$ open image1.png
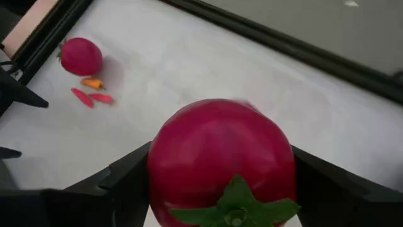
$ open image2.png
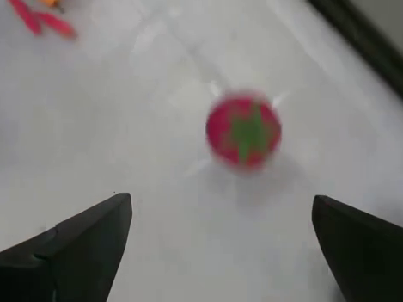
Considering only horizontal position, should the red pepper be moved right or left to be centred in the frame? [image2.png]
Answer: right
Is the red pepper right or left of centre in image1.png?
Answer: left
